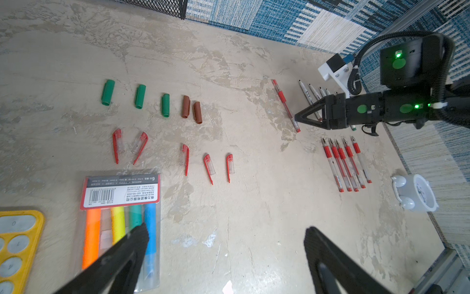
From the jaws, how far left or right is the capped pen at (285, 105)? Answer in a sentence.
In the left-right direction, the capped pen at (285, 105) is displaced from the claw by 15.6 centimetres right.
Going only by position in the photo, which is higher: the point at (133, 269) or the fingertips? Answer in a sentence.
The fingertips are higher in the photo.
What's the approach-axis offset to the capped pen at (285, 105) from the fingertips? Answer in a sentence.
To be level with the capped pen at (285, 105), the gripper must still advance 36.8 centimetres.
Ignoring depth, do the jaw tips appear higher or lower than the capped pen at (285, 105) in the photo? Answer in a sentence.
In the photo, the jaw tips appear lower than the capped pen at (285, 105).
